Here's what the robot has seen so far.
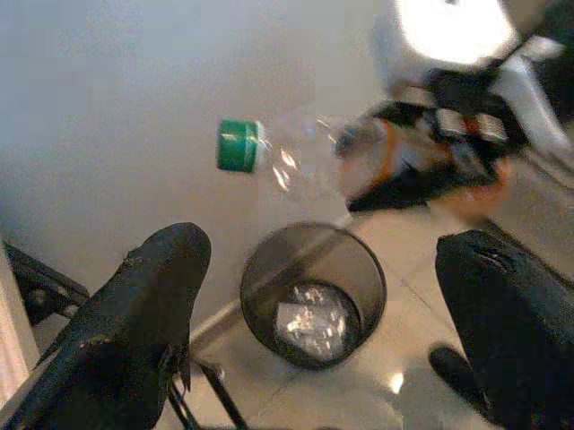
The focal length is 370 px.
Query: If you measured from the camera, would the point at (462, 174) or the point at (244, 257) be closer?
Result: the point at (462, 174)
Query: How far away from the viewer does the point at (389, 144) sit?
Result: about 7.7 in
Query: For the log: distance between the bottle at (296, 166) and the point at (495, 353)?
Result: about 6.0 in
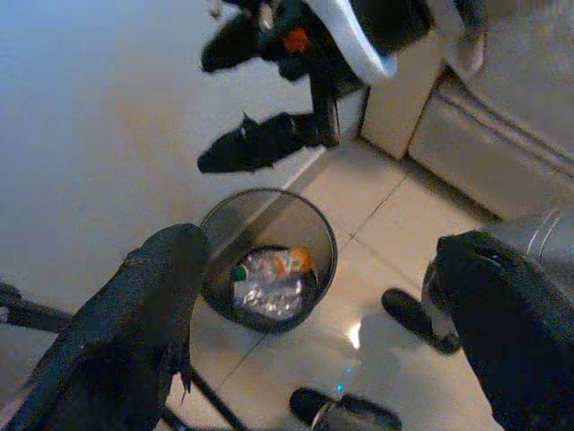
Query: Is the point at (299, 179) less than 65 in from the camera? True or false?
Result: true
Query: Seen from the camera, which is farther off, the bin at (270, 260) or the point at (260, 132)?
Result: the bin at (270, 260)
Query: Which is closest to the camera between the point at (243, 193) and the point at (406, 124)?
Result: the point at (243, 193)
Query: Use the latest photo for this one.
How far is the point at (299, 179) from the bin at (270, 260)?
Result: about 8.8 in
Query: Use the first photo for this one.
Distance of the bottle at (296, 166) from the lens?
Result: about 8.2 in
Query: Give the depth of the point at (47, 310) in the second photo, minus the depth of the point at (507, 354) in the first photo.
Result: 13.2 in
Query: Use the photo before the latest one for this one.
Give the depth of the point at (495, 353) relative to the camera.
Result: about 2.9 in
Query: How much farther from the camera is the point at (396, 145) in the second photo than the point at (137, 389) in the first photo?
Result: 33.7 in
